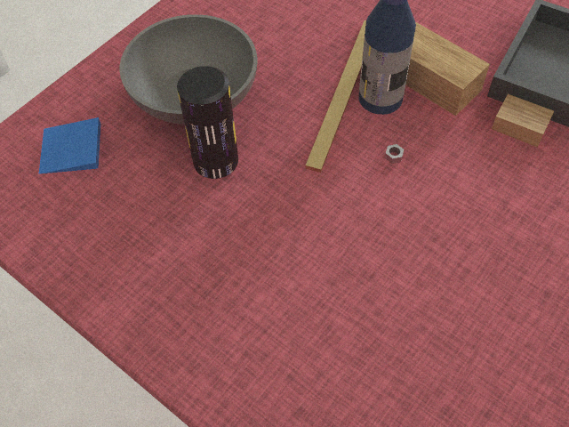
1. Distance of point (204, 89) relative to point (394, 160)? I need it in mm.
241
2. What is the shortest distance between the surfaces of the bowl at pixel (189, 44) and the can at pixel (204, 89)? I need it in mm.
4
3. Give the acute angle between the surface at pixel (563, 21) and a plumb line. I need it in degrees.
0
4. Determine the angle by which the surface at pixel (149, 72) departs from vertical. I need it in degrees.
47
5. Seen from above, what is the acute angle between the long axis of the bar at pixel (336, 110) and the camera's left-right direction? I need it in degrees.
71
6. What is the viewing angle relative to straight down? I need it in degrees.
33
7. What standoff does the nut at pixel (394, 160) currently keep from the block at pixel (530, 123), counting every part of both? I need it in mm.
115
